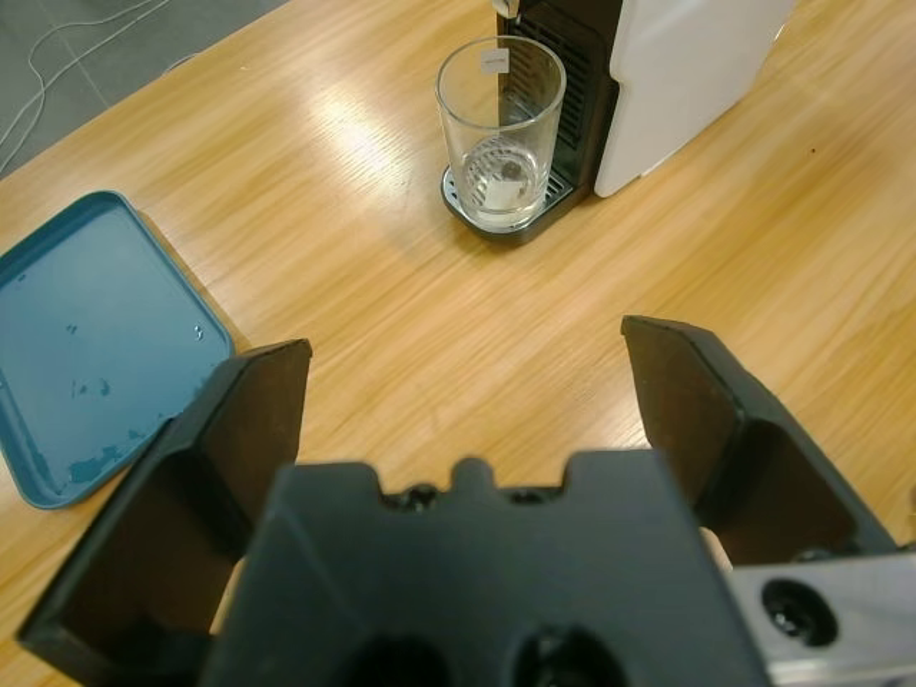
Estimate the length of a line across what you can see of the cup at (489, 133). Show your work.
Real size ≈ 6.4 cm
Endpoints: (444, 133), (556, 133)
Size in the image = 556 − 444 = 112 px
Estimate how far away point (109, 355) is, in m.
0.32
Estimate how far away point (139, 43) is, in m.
1.61
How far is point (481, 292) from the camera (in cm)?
31.2
